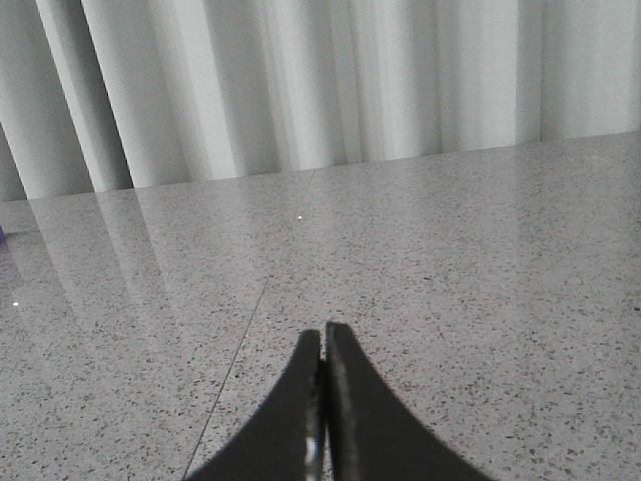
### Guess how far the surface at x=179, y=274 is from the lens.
Estimated at 16.9 in.

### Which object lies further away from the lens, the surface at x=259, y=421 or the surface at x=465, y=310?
The surface at x=465, y=310 is farther.

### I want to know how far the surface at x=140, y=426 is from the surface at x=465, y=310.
7.9 in

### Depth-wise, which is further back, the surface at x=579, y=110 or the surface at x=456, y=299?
The surface at x=579, y=110, by depth.

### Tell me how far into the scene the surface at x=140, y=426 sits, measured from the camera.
10.1 in or so.

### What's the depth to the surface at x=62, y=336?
The camera is 14.1 in from the surface at x=62, y=336.

